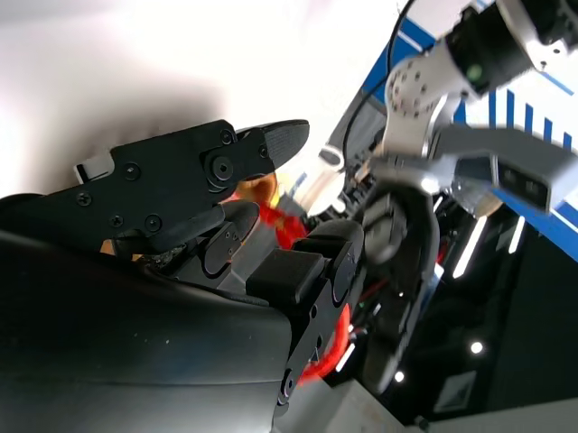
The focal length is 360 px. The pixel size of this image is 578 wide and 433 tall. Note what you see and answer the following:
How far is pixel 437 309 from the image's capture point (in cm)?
380.4

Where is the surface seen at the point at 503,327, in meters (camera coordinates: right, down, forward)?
(1.725, 0.888, 2.871)

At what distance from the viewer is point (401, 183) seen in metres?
0.339

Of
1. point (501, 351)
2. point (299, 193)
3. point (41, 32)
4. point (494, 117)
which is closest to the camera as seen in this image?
point (41, 32)

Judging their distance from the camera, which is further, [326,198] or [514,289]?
[514,289]

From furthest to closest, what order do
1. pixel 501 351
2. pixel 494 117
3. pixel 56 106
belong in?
pixel 501 351
pixel 494 117
pixel 56 106

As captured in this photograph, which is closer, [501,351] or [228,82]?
[228,82]

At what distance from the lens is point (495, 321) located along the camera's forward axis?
2996 mm

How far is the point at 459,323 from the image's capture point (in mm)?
3346

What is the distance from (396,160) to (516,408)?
8.769 ft

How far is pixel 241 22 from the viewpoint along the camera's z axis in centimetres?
28.4

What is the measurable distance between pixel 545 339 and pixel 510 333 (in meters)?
0.298

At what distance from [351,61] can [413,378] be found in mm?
3349

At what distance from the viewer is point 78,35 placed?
0.181 metres

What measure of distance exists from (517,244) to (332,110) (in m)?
3.610

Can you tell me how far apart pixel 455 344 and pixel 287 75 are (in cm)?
336.5

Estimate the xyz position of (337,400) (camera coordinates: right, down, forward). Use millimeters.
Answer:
(391, 1550, 3026)

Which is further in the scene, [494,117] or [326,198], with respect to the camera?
[494,117]

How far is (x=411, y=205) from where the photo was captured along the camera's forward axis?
1.084ft

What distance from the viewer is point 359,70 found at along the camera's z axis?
0.681 metres

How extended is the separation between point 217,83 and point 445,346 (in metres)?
3.534

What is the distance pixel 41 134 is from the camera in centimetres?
20.6

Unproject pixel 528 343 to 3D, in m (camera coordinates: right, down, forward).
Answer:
(1.729, 0.907, 2.566)
